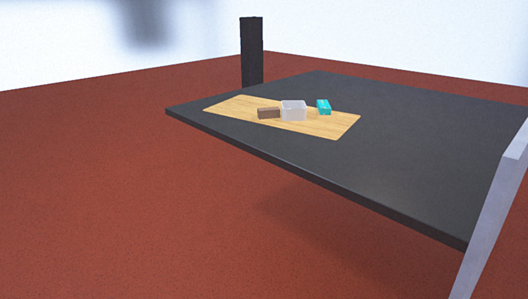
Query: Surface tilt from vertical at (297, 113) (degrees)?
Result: 0°.
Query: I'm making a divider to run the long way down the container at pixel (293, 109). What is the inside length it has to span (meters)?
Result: 0.100 m.
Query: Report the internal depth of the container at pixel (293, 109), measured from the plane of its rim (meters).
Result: 0.045 m.
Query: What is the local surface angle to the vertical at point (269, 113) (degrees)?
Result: 1°.
